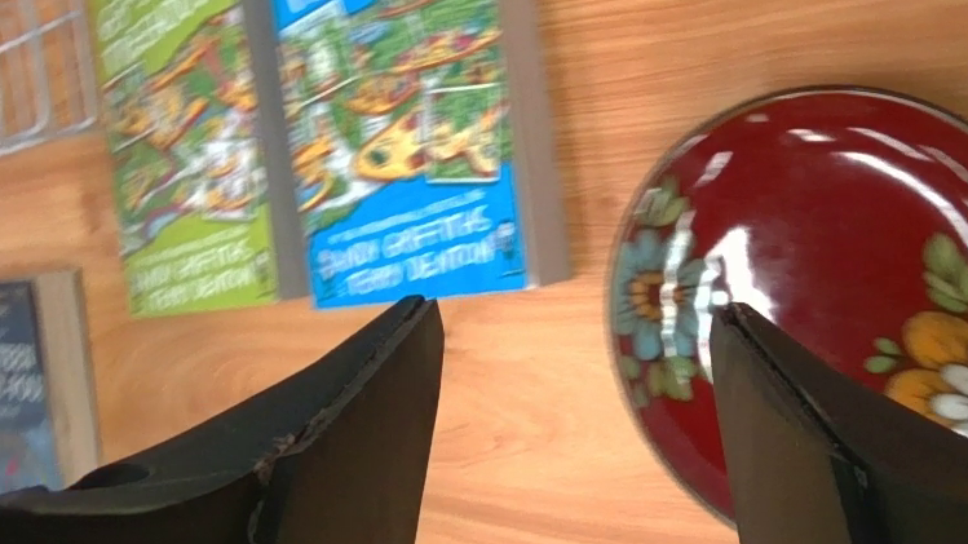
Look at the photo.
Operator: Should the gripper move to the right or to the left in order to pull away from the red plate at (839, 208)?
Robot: Left
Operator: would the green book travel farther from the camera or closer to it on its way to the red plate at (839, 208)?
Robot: Closer
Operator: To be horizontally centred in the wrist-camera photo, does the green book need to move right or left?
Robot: Right
